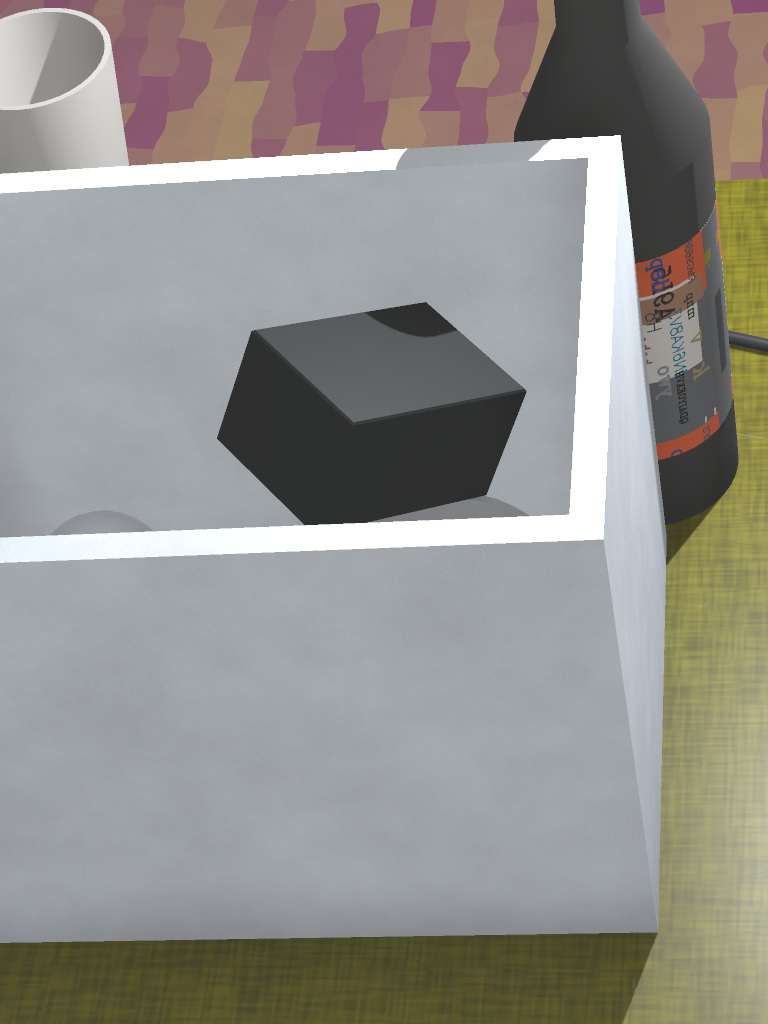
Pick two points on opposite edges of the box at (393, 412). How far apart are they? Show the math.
Actual size ~ 11.2 cm
Endpoints: (220, 440), (525, 391)
Size in the image = sqrt((525 - 220)**2 + (440 - 391)**2) = 309 px
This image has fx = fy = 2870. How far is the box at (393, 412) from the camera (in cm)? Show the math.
Distance = focal length * actual size / size in the image = 2870 * 11.2 / 309 = 104.0 cm
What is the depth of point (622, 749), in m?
1.00
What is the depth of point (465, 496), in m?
1.06
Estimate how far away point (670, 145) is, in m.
1.08
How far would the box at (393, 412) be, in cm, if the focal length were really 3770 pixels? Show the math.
Distance = focal length * actual size / size in the image = 3770 * 11.2 / 309 = 136.6 cm
